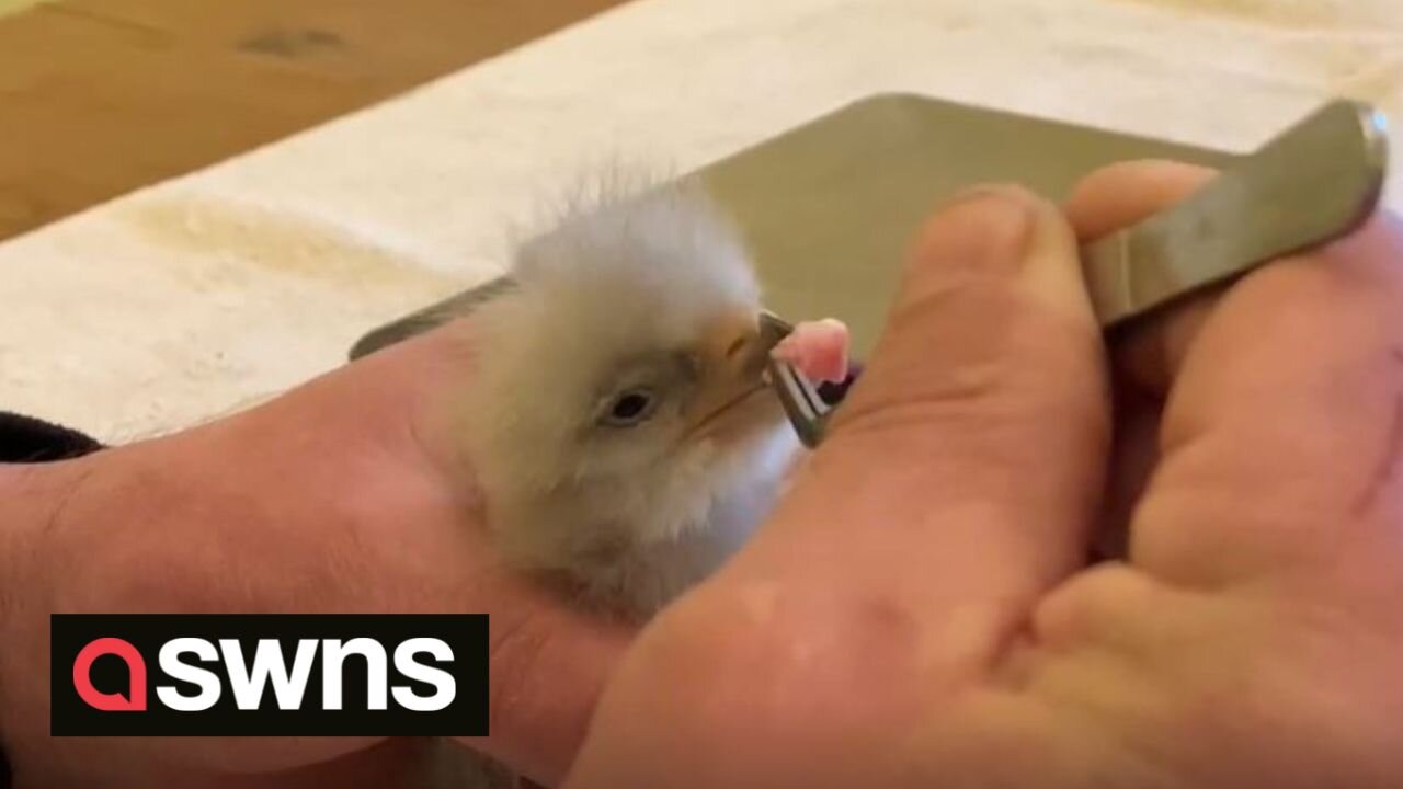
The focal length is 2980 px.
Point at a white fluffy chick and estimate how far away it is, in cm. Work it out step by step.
Pixel: (622, 400)
Edge pixels: (614, 198), (630, 615)
Apparent size = √((630 − 614)² + (615 − 198)²) = 417 px
True size ≈ 7.1 cm
Depth = focal length × true size / apparent size = 2980 × 7.1 / 417 = 50.7 cm
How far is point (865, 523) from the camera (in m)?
0.391
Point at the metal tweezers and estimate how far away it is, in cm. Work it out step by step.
Pixel: (1193, 235)
Edge pixels: (785, 408), (1387, 155)
Apparent size = √((1387 − 785)² + (408 − 155)²) = 653 px
True size ≈ 8.7 cm
Depth = focal length × true size / apparent size = 2980 × 8.7 / 653 = 39.7 cm
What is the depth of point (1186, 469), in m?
0.374
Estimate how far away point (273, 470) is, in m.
0.542
